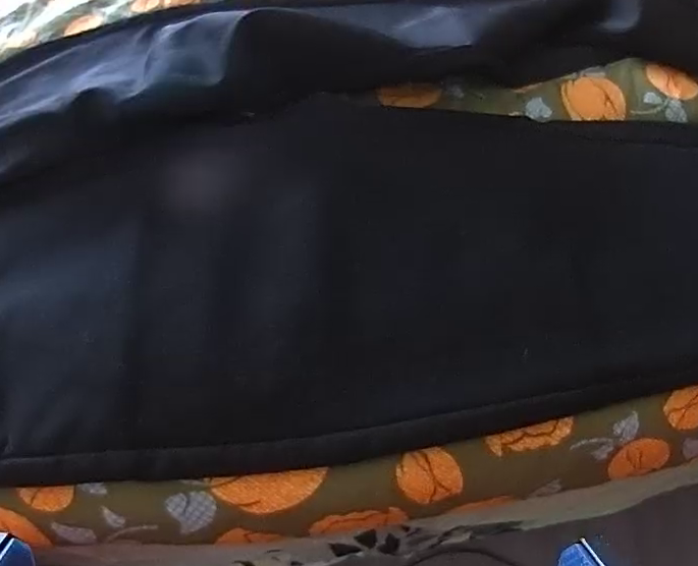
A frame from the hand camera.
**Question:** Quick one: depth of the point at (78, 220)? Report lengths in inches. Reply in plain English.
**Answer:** From where the picture was taken, the point at (78, 220) is about 13.2 inches away.

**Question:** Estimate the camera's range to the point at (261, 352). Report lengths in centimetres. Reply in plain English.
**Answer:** From the viewpoint of this photo, the point at (261, 352) is 28.3 centimetres away.

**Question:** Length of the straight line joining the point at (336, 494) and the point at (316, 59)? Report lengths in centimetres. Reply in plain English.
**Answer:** The straight-line distance between the point at (336, 494) and the point at (316, 59) is 26.7 centimetres.

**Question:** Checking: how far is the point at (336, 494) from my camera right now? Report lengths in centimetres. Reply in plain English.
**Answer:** The point at (336, 494) sits 26.4 centimetres from the camera.

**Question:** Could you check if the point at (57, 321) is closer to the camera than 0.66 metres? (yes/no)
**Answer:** yes

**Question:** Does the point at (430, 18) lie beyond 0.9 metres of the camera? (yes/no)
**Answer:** no

